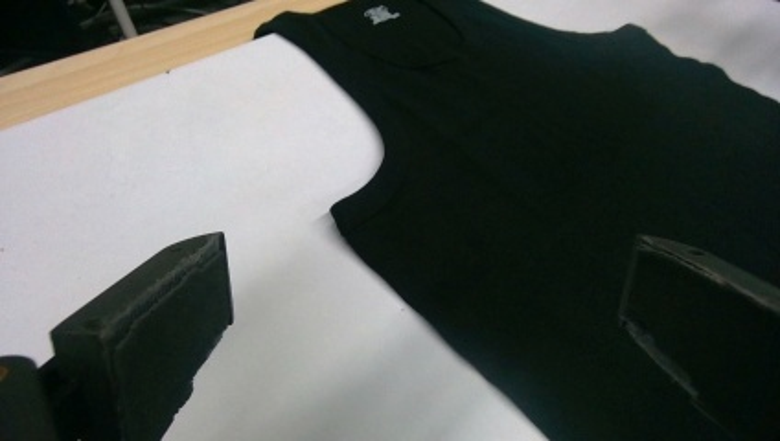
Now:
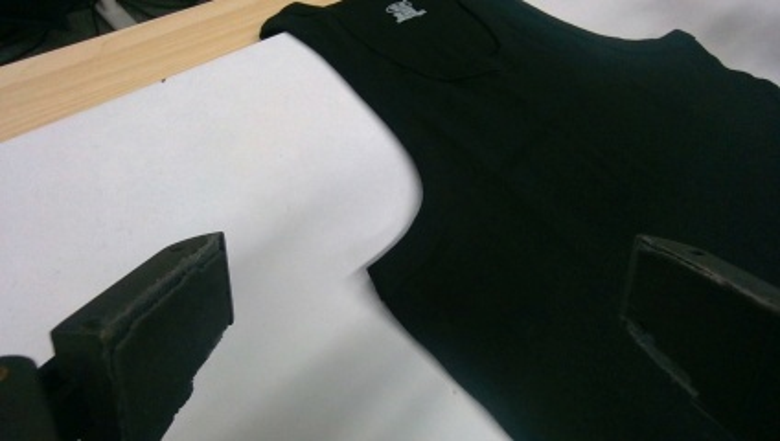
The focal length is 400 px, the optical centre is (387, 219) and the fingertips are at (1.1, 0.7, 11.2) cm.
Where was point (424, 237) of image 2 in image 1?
[383, 187]
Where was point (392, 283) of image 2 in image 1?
[353, 221]
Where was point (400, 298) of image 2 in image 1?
[359, 234]
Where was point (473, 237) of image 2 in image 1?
[427, 188]
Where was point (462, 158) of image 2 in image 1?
[422, 127]
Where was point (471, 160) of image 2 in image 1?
[430, 129]
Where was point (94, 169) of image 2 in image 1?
[105, 140]
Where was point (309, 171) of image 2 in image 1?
[288, 139]
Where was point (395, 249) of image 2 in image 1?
[358, 195]
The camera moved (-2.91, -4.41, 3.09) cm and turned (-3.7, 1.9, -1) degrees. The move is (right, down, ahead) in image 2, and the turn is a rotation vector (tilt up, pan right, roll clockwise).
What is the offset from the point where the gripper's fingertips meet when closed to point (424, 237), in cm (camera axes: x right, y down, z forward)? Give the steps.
Same point in image 1: (383, 187)
Lens distortion: small
With the camera's turn undone = (383, 187) rotated by (3.7, -1.9, 1) degrees = (370, 161)
Disparity in y = 161 - 237 = -76 px
Pixels from centre = 161 - 219 = -58 px
Depth = (focal length * move down - pixels from centre * move ahead) / disparity = (400 * (-4.41) - (-58) * 3.09) / (-76) = (-1764 - (-179.22)) / (-76) = -1584.78 / (-76) = 20.9 cm
Right of the camera = (x - centre x) * depth / focal length = (424 - 387) * 20.9 / 400 = 1.9 cm
Down from the camera = (y - centre y) * depth / focal length = (237 - 219) * 20.9 / 400 = 0.9 cm
Offset = (right, down, depth) - fingertips = (1.9, 0.9, 20.9) - (1.1, 0.7, 11.2) = (0.8, 0.2, 9.7) cm
Would closing now pinch that exact spot? no
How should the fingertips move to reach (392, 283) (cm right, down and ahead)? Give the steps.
Same point in image 1: (353, 221)
Lens distortion: small
With the camera's turn undone = (353, 221) rotated by (3.7, -1.9, 1) degrees = (340, 194)
Disparity in y = 194 - 283 = -89 px
Pixels from centre = 194 - 219 = -25 px
Depth = (focal length * move down - pixels from centre * move ahead) / disparity = (400 * (-4.41) - (-25) * 3.09) / (-89) = (-1764 - (-77.25)) / (-89) = -1686.75 / (-89) = 19.0 cm
Right of the camera = (x - centre x) * depth / focal length = (392 - 387) * 19.0 / 400 = 0.2 cm
Down from the camera = (y - centre y) * depth / focal length = (283 - 219) * 19.0 / 400 = 3.0 cm
Offset = (right, down, depth) - fingertips = (0.2, 3.0, 19.0) - (1.1, 0.7, 11.2) = (-0.9, 2.3, 7.8) cm
Would closing now pinch that exact spot? no
